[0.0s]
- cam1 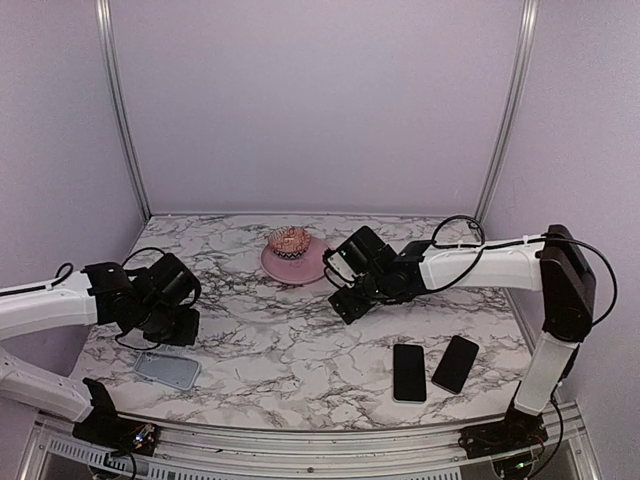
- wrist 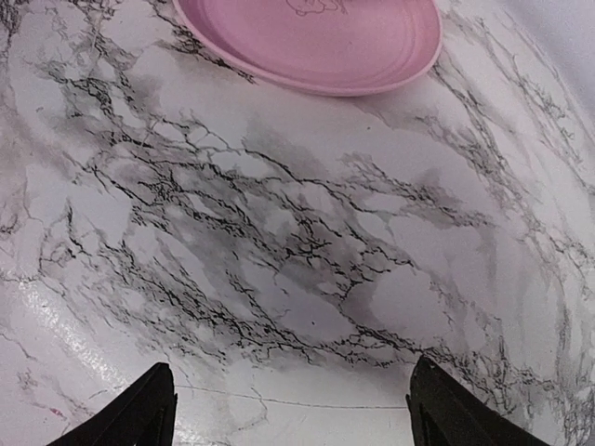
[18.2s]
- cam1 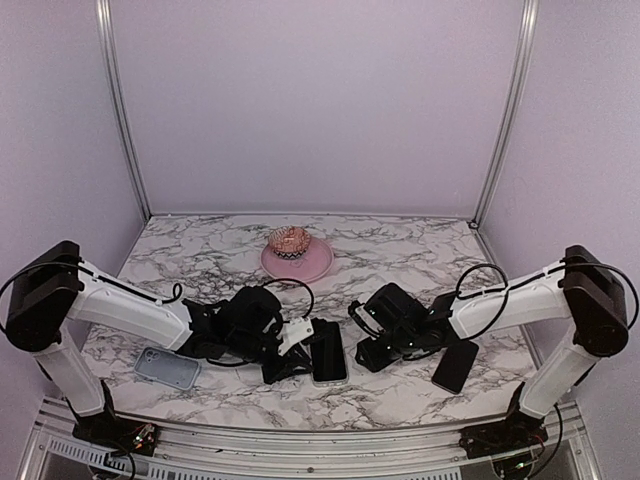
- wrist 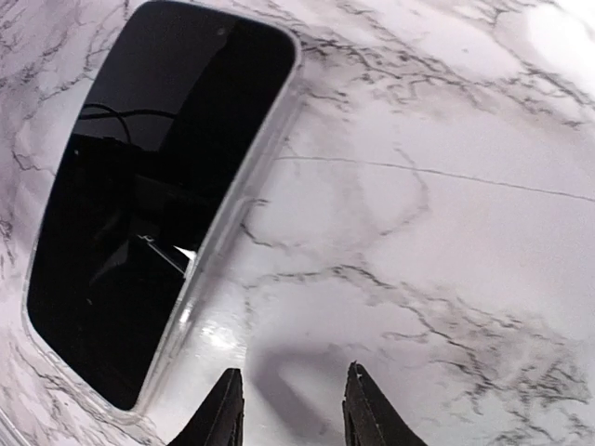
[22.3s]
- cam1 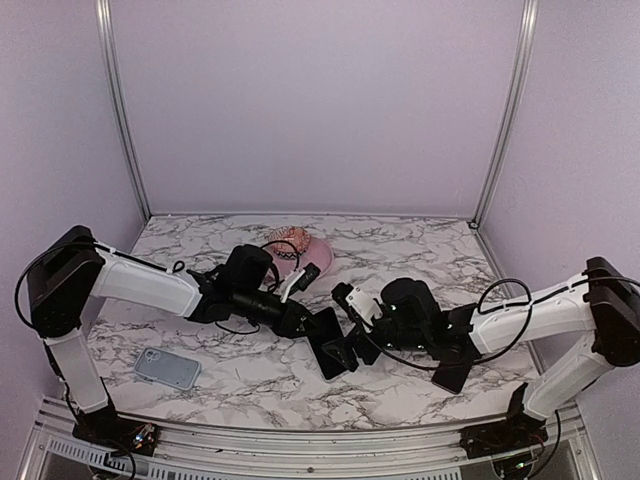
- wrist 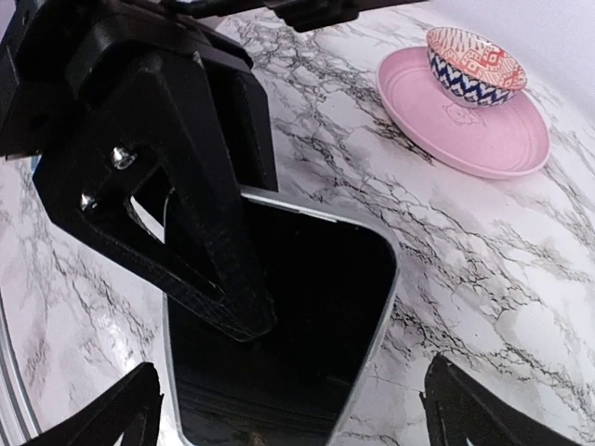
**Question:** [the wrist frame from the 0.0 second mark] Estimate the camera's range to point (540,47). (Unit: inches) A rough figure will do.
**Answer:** 11 inches.

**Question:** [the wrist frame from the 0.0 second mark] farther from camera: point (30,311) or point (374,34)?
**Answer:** Point (374,34).

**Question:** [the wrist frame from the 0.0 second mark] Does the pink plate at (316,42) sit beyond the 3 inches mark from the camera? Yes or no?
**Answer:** Yes.

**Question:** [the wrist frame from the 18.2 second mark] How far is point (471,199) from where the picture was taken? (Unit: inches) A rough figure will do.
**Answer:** 4 inches.

